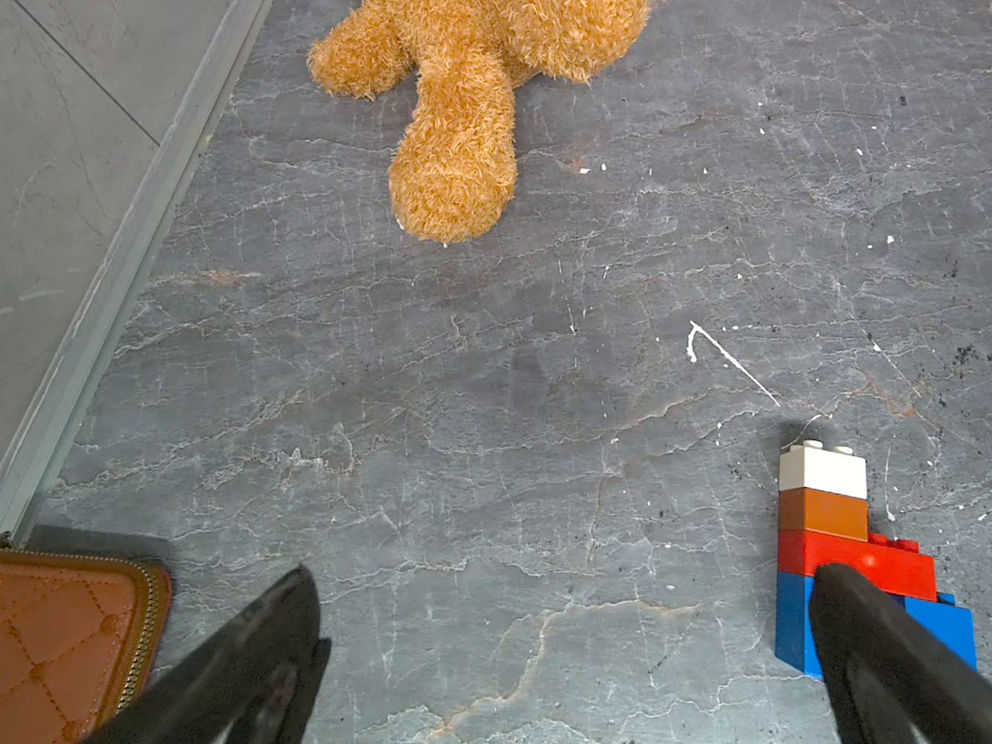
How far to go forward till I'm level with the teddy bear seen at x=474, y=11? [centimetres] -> 29.2
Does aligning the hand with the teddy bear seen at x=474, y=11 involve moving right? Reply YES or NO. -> NO
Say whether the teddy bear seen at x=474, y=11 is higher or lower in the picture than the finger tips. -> higher
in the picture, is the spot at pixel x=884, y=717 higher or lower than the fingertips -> lower
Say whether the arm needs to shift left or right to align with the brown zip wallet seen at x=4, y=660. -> left
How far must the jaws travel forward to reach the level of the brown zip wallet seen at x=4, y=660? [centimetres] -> 6.9
